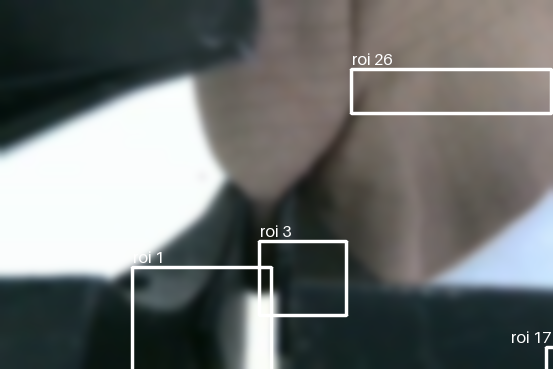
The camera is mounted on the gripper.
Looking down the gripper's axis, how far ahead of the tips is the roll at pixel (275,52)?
0.3 inches
